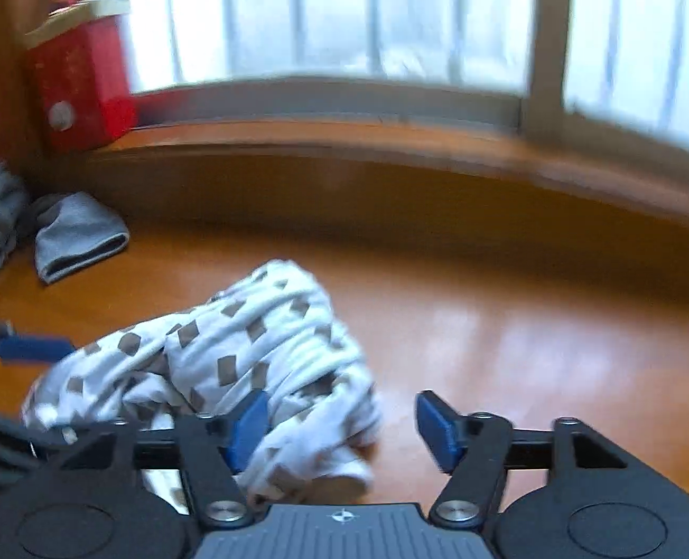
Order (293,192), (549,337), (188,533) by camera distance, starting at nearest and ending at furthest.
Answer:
(188,533) → (549,337) → (293,192)

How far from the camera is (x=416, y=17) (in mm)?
398

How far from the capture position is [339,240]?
38.0 centimetres

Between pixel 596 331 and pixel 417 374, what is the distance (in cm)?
16.4

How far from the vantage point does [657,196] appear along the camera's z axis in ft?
0.960

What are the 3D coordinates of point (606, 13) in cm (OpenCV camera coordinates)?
(30.5, -31.4, 28.6)

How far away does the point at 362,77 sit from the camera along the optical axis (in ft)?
1.422

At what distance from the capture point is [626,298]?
29.8 centimetres

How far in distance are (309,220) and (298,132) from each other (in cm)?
9.4

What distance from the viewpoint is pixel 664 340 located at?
0.253 metres

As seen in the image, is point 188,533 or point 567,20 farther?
point 567,20

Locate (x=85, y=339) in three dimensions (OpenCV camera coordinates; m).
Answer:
(-0.224, 0.050, 0.276)

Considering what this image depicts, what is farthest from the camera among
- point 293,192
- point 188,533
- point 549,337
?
point 293,192

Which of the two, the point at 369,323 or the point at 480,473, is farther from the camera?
the point at 369,323

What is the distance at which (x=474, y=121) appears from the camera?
41.1 centimetres

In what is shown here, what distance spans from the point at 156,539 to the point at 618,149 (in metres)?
0.495

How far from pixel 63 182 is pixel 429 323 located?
536mm

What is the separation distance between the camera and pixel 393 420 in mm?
220

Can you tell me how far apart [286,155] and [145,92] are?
316 mm

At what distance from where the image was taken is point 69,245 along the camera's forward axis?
0.372 meters

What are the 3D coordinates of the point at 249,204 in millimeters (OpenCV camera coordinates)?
(-102, -81, 401)

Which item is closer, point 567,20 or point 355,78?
point 567,20

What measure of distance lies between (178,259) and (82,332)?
0.405 ft
